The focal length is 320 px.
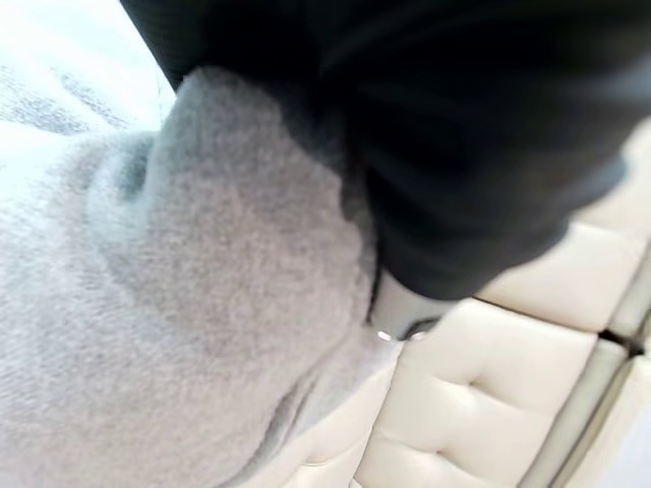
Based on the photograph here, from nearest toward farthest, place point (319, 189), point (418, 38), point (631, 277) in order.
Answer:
point (418, 38)
point (319, 189)
point (631, 277)

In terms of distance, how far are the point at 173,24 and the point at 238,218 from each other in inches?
1.61

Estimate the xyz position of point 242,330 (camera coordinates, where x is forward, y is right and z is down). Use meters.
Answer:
(0.086, -0.024, 0.019)

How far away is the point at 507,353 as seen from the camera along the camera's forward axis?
0.813 m

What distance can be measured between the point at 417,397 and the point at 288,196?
0.938 metres

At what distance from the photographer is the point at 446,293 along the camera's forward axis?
0.080m

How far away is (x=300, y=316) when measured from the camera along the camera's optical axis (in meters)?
0.090

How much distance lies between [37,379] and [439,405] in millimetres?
962

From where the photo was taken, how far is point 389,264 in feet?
0.266

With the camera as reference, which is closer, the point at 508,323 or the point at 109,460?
the point at 109,460

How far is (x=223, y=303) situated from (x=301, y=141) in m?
0.046

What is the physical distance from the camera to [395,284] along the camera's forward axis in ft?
0.270

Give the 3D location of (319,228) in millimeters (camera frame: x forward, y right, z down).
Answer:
(84, -3, -9)

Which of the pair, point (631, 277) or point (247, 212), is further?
point (631, 277)

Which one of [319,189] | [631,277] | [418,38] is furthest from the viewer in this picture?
[631,277]

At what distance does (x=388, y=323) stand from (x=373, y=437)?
1.012 meters

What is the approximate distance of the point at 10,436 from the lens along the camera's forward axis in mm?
73

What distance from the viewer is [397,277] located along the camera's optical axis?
81 mm

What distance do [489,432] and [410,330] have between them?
3.202 feet

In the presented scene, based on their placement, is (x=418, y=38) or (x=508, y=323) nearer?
(x=418, y=38)

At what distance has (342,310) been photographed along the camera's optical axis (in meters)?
0.092

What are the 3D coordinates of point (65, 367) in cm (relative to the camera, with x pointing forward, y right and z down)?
(7.4, -6.2, 2.4)

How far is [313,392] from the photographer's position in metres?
0.100
